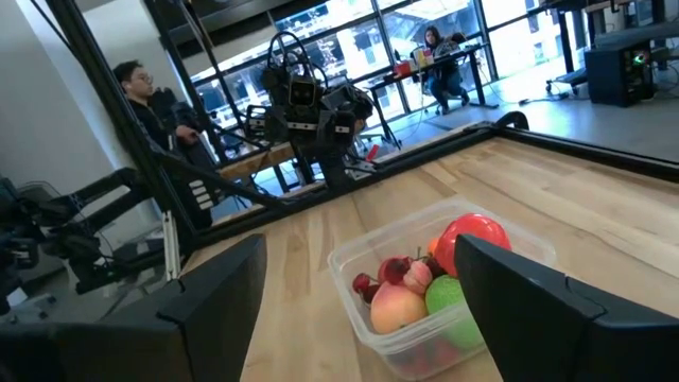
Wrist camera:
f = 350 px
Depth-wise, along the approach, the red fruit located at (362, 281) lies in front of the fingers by 22 cm.
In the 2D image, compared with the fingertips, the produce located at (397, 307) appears lower.
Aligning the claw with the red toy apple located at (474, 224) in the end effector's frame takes 11 cm right and 8 cm down.
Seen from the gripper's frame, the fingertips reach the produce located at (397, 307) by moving 4 cm right, 15 cm down and 15 cm forward.
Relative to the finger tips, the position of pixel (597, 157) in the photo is higher.
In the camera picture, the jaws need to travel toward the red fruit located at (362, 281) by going down.
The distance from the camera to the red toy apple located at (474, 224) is 30 cm.
